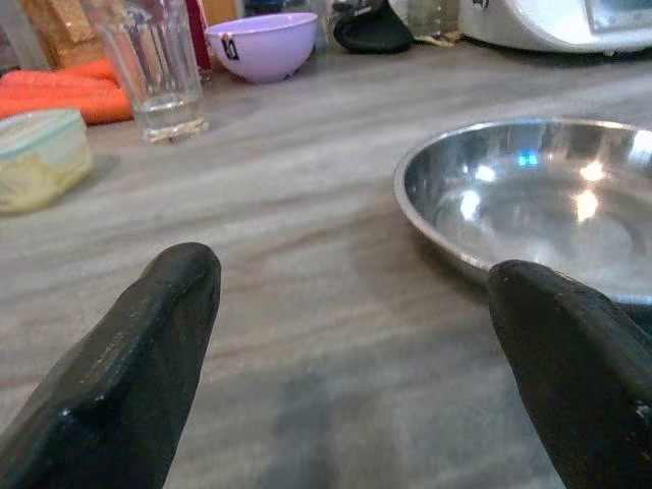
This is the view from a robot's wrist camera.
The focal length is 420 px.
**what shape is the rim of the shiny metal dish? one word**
Round

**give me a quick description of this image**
A gripper's two black fingers reach over a grey streaked countertop with a shiny metal bowl on the right, and carrots, a clear glass, a small lidded container and a purple bowl further back.

**depth of the bowl @ (530, 204)**
21.1 centimeters

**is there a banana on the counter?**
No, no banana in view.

